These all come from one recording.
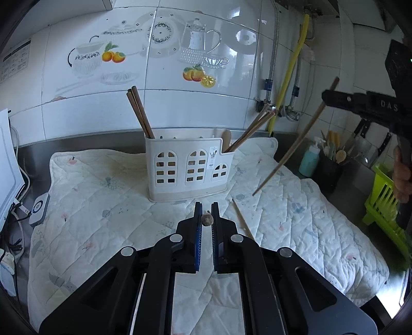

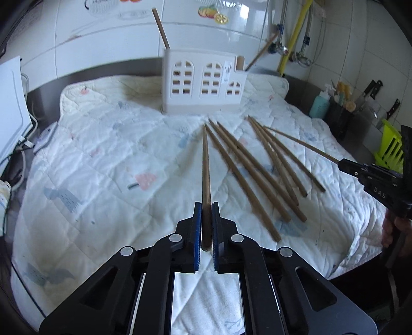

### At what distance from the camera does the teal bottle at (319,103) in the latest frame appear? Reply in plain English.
The teal bottle at (319,103) in the latest frame is at a depth of 468 mm.

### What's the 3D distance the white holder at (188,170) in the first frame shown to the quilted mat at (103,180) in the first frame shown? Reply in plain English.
As the crow flies, the white holder at (188,170) in the first frame shown to the quilted mat at (103,180) in the first frame shown is 239 mm.

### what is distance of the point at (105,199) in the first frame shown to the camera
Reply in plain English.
The scene depth at the point at (105,199) in the first frame shown is 298 mm.

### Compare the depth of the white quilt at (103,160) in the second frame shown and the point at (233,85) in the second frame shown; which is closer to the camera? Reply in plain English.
For the white quilt at (103,160) in the second frame shown versus the point at (233,85) in the second frame shown, closer to the camera is the white quilt at (103,160) in the second frame shown.

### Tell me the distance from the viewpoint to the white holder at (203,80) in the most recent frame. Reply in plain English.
Seen from the camera, the white holder at (203,80) in the most recent frame lies at a depth of 291 mm.

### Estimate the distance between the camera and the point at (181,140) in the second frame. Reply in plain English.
The distance between the lens and the point at (181,140) in the second frame is 258 mm.

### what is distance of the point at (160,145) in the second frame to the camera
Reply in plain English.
The picture puts the point at (160,145) in the second frame at a depth of 240 mm.

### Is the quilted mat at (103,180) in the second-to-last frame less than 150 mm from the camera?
No.

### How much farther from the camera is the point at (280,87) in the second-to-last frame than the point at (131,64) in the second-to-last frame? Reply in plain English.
Relative to the point at (131,64) in the second-to-last frame, the point at (280,87) in the second-to-last frame is further back by 206 mm.

